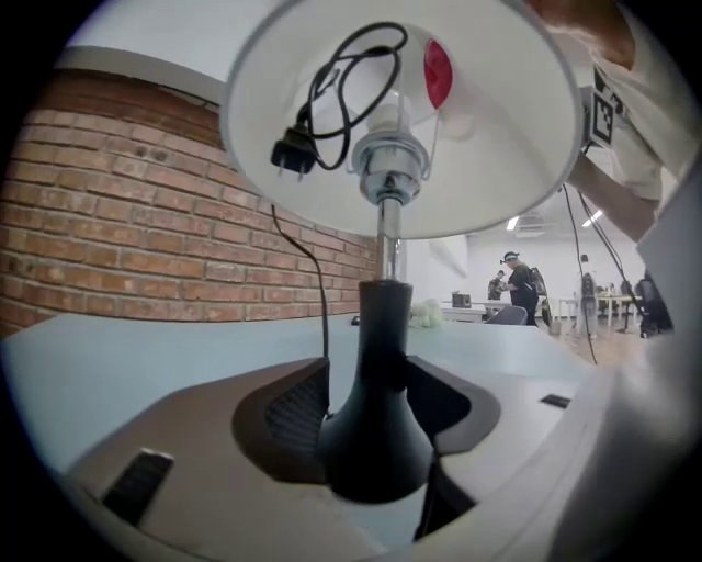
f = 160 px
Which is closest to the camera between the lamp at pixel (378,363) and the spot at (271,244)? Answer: The lamp at pixel (378,363).
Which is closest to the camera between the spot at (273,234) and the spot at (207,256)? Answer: The spot at (207,256).
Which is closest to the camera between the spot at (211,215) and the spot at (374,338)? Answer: The spot at (374,338).
